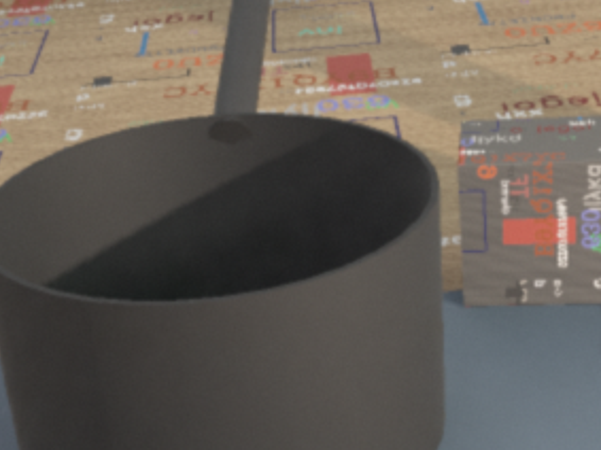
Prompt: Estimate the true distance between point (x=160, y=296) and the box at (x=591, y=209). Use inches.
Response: 8.6 inches

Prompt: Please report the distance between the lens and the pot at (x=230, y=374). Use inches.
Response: 24.6 inches

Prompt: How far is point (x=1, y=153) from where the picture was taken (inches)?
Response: 43.0 inches

